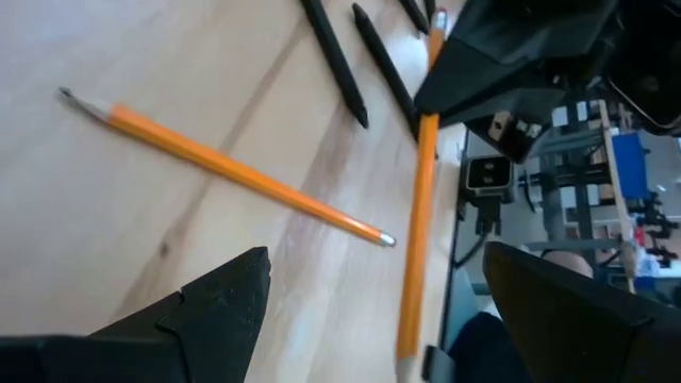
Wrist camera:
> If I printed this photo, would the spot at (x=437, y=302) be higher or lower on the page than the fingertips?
Lower
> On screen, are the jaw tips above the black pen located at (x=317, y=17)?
No
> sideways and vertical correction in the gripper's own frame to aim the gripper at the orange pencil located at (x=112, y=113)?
8.5 cm to the left and 4.2 cm up
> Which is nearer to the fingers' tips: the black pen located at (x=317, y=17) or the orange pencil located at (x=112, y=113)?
The orange pencil
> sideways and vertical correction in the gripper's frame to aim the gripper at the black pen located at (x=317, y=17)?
2.5 cm to the left and 8.4 cm up
